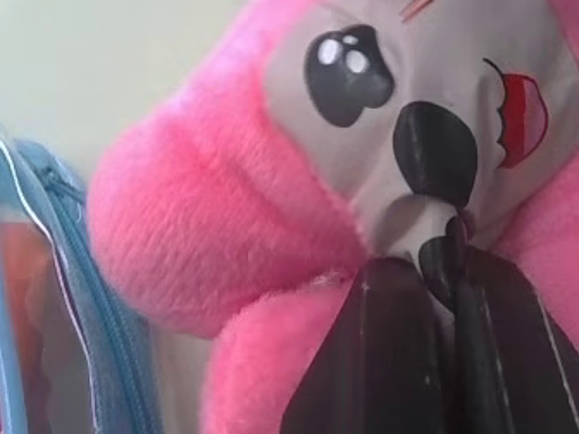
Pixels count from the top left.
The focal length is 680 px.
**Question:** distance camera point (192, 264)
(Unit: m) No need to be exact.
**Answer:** 0.10

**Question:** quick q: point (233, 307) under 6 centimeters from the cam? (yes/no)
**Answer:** no

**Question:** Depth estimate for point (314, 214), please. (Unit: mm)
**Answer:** 99

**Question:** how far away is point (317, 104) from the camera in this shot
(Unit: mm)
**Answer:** 97

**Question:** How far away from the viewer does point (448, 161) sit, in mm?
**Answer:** 88

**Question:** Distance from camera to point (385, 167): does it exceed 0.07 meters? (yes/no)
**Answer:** yes

